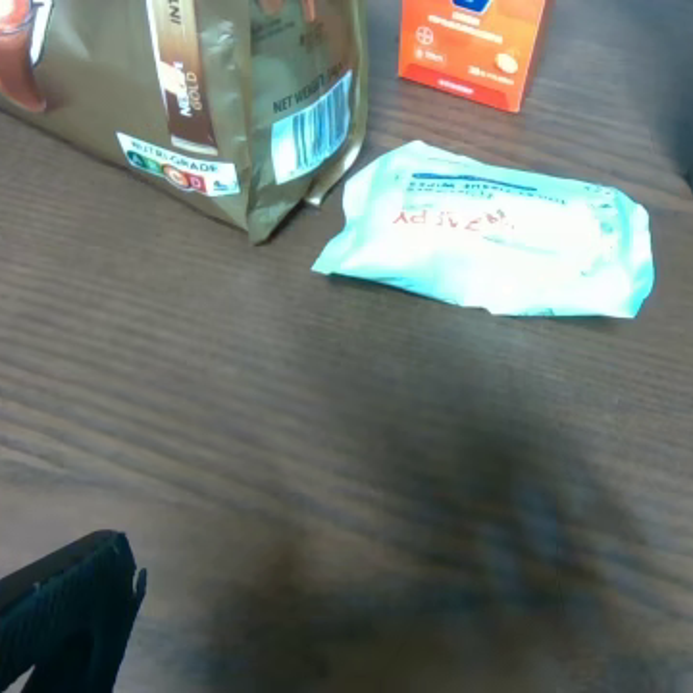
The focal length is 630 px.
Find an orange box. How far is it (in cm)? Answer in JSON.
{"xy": [464, 37], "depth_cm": 30.2}
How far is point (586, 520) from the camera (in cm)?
20.6
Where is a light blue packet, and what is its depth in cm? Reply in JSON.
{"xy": [507, 241], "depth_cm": 23.4}
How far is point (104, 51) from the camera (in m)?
0.20
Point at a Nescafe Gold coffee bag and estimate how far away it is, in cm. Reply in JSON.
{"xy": [205, 89], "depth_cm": 19.9}
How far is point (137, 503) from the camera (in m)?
0.19
